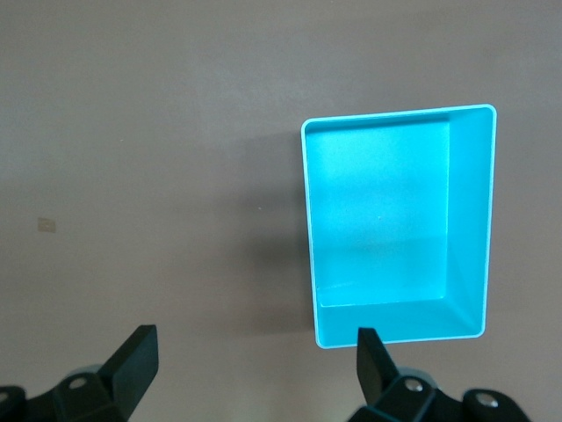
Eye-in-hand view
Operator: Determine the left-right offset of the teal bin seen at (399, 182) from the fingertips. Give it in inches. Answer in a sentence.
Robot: The side offset from the fingertips to the teal bin seen at (399, 182) works out to 7.7 inches right.
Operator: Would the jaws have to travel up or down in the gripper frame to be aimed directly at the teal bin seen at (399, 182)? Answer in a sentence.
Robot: In the gripper frame, pointing straight at the teal bin seen at (399, 182) requires the gripper to move up.
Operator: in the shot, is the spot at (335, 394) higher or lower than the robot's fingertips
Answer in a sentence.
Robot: The spot at (335, 394) is lower in the shot.
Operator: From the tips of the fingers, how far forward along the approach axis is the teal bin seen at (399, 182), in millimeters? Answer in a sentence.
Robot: Along where the gripper points, the separation between its tips and the teal bin seen at (399, 182) is 377 millimeters.
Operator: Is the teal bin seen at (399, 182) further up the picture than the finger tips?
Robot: Yes.
